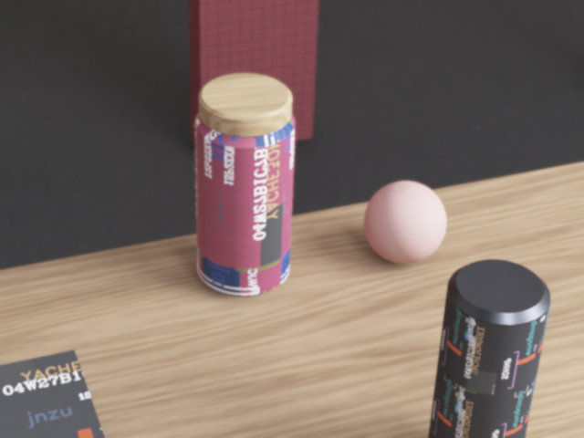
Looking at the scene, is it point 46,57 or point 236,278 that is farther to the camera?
point 46,57

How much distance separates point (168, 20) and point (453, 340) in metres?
2.569

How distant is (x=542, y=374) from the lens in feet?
2.638

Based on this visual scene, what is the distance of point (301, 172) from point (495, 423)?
76.24 inches

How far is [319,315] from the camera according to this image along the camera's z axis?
0.845 m

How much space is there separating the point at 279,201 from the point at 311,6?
1.757 m

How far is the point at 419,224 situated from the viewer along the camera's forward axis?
85.8 centimetres

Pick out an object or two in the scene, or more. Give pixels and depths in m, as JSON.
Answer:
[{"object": "ball", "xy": [404, 222], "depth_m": 0.857}]

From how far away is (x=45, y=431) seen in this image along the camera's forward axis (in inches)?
28.76

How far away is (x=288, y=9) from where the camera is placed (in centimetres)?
251.2

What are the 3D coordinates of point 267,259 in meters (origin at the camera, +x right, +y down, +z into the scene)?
(-0.016, 0.026, 0.838)

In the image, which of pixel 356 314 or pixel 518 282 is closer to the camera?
pixel 518 282

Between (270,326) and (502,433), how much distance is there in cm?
20.1

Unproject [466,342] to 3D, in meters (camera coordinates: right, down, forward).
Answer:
(0.089, 0.063, 0.654)

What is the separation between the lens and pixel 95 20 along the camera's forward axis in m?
3.130

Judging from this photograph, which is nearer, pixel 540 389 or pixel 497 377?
pixel 497 377

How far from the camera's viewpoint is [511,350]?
64.9 centimetres

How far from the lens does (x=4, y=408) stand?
74.5 cm
